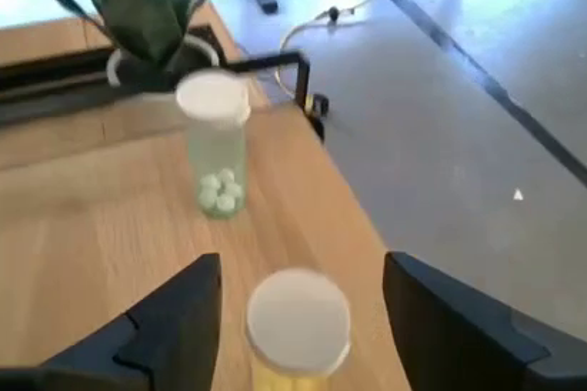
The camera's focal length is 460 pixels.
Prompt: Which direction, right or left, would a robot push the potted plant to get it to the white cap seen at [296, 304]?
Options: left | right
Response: right

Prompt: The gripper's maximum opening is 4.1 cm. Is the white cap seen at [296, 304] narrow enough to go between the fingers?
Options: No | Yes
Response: Yes

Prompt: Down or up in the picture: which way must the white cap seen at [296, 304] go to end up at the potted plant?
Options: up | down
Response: up

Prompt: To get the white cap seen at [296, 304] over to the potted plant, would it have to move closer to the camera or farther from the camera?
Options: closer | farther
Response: farther

